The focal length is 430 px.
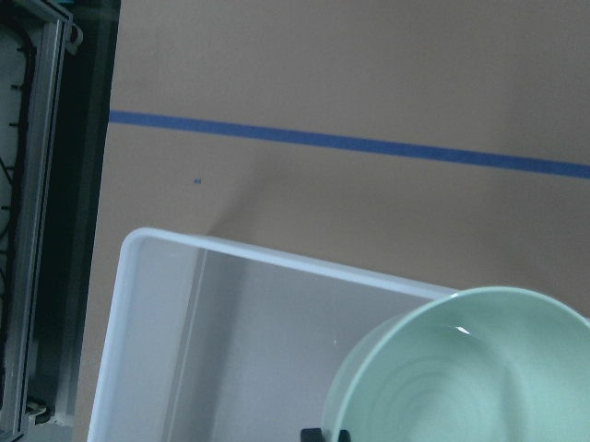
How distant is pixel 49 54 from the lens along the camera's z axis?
1128mm

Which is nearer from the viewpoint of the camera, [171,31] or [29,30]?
[171,31]

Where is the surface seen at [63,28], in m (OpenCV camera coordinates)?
(-0.625, -0.527, 1.149)

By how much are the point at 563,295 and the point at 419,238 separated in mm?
109

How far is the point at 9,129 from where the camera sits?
1138mm

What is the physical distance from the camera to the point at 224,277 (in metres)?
0.332

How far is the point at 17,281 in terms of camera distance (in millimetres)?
1160

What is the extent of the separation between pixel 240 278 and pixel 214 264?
23mm

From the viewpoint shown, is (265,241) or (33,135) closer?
(265,241)

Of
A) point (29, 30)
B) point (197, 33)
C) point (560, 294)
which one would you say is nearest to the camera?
point (560, 294)

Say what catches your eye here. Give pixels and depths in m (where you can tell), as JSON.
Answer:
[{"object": "box", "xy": [167, 322], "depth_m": 0.332}, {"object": "green bowl", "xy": [461, 369]}]

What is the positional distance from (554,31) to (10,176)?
49.69 inches

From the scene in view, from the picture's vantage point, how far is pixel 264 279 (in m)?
0.328

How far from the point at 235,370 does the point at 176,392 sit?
0.051m

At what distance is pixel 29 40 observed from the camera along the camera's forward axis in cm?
112.5

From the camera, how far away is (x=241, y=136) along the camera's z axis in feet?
1.083

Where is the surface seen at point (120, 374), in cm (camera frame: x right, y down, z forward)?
(-10.1, 8.7, 24.6)

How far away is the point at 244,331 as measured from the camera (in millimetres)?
331
